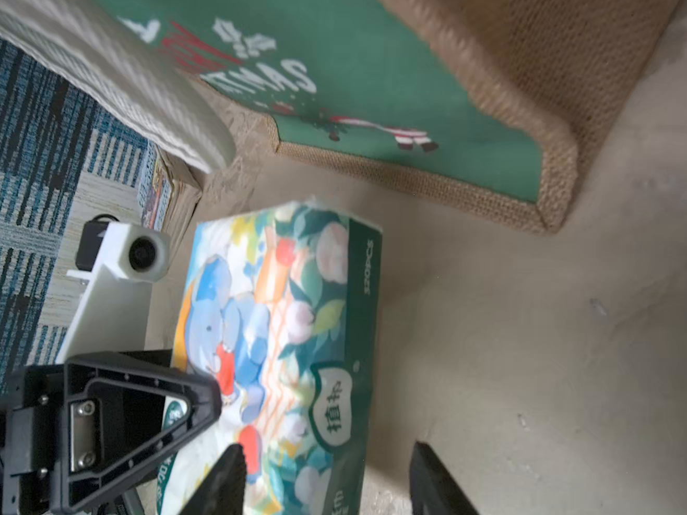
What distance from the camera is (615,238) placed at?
144 millimetres

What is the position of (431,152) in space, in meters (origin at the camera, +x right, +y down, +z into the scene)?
(0.049, -0.054, 0.201)

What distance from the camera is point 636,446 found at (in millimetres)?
126

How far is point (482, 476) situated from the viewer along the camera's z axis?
156mm

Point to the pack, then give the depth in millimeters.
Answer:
[283, 337], 131 millimeters

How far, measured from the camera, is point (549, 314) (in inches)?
6.05

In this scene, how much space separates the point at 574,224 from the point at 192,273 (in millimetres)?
181

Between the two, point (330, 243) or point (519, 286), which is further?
point (519, 286)

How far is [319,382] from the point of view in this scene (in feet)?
0.42

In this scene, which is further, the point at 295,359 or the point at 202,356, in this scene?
the point at 202,356

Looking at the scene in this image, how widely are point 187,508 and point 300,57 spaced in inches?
4.91

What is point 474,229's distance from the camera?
7.26 inches

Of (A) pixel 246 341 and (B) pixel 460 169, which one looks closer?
(A) pixel 246 341

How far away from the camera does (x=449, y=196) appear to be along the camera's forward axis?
7.72 inches

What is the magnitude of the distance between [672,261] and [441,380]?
10.1cm

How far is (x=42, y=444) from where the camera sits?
15.7 centimetres

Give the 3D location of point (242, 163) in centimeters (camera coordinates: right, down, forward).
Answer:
(-11.2, -9.6, 38.4)

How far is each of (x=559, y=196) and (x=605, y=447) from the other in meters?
0.09
